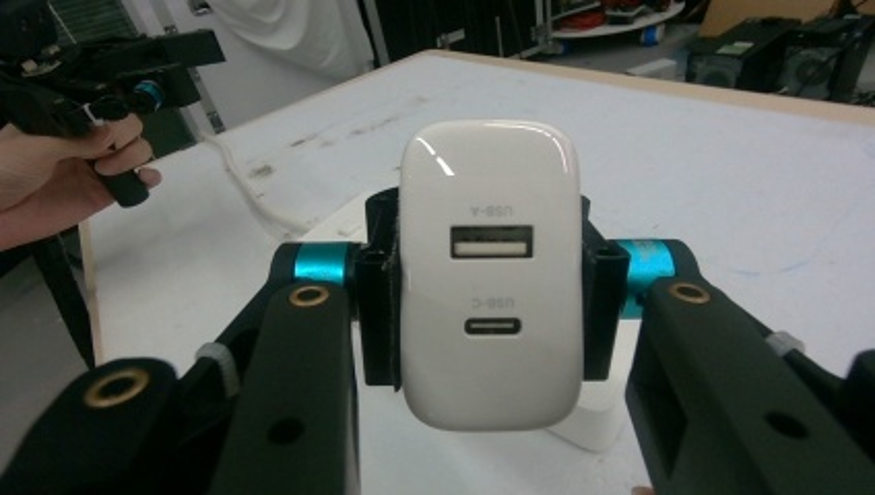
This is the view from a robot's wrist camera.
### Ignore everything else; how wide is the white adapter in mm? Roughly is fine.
36 millimetres.

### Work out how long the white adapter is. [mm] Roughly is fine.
63 millimetres.

